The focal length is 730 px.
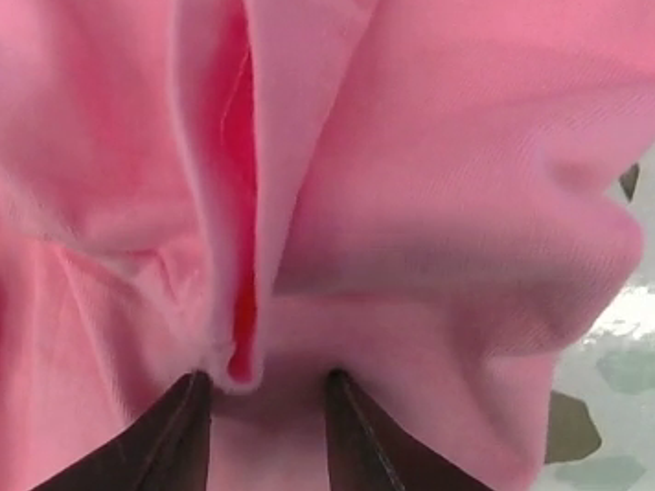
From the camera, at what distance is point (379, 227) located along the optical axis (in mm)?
132

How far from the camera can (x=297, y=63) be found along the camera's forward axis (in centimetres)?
12.7

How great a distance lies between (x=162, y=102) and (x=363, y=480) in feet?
0.260

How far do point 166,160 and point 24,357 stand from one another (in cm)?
5.8

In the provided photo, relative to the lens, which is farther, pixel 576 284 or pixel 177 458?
pixel 576 284

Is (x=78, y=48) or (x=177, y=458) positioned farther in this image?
(x=78, y=48)

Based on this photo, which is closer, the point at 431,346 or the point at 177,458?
the point at 177,458

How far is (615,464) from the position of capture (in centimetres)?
15.1

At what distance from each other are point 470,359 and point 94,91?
8.9cm

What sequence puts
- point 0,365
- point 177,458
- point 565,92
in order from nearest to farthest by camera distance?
point 177,458 < point 565,92 < point 0,365

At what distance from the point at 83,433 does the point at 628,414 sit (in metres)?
0.117

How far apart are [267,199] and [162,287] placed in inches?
1.18

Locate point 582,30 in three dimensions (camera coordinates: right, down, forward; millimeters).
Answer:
(43, -36, 128)

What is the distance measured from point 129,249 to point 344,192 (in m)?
0.045

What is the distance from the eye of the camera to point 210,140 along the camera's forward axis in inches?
5.31

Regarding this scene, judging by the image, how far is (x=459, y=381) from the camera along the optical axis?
14.4cm

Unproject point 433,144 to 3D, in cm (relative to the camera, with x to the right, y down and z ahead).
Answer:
(1.8, -1.7, 13.0)

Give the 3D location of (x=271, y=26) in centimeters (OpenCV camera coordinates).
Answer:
(-1.0, -3.7, 12.4)

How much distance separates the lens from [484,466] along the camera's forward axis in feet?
0.487

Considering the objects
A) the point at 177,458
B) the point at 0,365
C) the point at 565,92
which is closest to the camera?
the point at 177,458

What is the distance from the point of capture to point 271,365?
148mm

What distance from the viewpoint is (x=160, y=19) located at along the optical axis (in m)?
0.130

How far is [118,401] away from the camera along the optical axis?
153 millimetres
